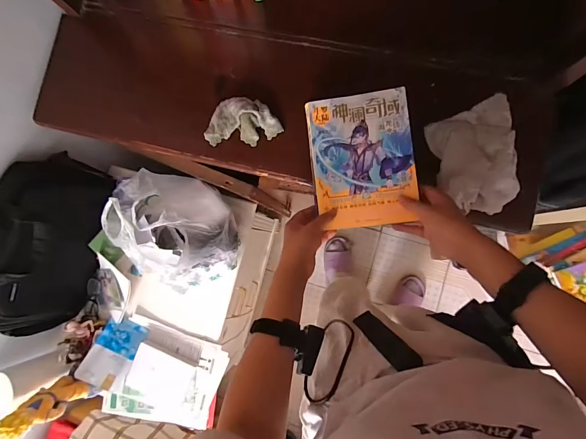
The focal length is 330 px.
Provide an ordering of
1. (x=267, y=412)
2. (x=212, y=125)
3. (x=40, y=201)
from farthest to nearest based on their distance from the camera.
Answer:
(x=40, y=201) > (x=212, y=125) > (x=267, y=412)

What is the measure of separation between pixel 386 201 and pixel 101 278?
2.512ft

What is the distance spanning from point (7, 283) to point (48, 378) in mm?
290

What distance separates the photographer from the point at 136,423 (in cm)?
103.8

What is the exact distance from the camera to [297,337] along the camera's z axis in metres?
0.478

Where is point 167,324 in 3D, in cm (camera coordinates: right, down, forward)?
(-34.4, 28.6, 90.0)

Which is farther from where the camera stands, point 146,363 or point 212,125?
point 146,363

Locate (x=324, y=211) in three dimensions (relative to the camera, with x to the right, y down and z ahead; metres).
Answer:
(0.055, -0.015, 0.577)

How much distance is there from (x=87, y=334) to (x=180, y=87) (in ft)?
2.242

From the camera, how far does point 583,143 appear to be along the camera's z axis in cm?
59.6

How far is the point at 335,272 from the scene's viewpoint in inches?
53.24

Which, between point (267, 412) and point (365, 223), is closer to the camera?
point (267, 412)

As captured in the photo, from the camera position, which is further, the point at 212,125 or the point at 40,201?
the point at 40,201

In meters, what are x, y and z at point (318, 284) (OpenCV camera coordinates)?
(0.113, 0.285, 1.434)

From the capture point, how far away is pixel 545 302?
36.4cm

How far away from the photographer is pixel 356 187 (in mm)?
569

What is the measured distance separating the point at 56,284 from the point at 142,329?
0.241 m

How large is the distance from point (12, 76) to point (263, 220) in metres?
0.735

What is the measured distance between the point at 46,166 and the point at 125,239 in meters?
0.261

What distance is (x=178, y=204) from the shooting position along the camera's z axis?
0.747m

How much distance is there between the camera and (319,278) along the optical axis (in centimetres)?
143.5

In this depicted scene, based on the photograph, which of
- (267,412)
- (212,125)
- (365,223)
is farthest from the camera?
(212,125)

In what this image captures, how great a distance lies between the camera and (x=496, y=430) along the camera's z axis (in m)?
0.238
